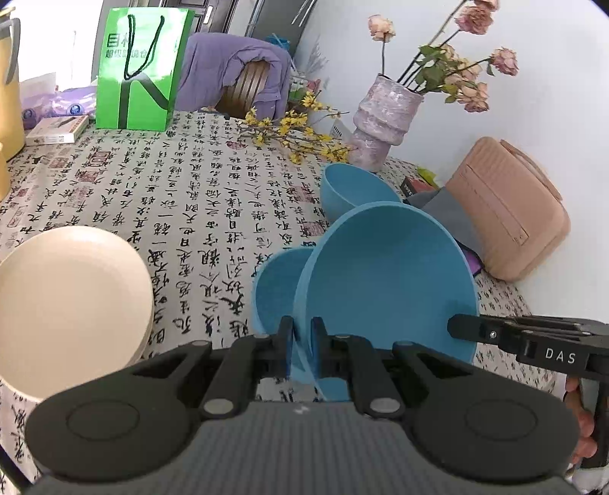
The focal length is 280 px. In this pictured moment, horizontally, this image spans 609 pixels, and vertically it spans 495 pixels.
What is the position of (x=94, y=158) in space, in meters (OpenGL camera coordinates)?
(-0.369, 0.168, -0.384)

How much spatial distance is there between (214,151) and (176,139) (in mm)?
90

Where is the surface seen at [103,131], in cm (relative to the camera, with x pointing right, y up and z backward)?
(-42.1, 25.8, -45.1)

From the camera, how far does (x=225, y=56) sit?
0.940 m

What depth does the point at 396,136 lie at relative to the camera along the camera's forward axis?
61.6 cm

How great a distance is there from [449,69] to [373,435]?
720mm

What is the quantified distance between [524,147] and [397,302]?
713mm

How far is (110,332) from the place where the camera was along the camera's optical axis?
218 mm

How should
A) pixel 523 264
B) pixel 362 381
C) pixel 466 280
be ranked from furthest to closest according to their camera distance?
pixel 523 264 → pixel 466 280 → pixel 362 381

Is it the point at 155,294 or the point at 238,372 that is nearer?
the point at 238,372

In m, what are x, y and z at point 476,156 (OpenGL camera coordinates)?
(0.423, 0.237, -0.572)

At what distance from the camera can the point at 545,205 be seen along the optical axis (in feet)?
1.332

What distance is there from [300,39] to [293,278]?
3030 mm

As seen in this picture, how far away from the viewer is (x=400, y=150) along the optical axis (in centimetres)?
106.6

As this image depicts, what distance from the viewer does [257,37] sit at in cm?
229.3

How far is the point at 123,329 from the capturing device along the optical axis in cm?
22.1

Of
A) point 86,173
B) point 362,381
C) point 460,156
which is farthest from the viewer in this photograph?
point 460,156

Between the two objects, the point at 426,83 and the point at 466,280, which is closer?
the point at 466,280

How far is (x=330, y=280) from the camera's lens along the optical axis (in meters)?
0.192

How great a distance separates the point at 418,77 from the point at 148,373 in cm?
68.7

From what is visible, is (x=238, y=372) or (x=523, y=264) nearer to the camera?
(x=238, y=372)

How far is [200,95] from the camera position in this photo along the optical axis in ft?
3.233

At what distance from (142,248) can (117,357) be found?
15.0 cm
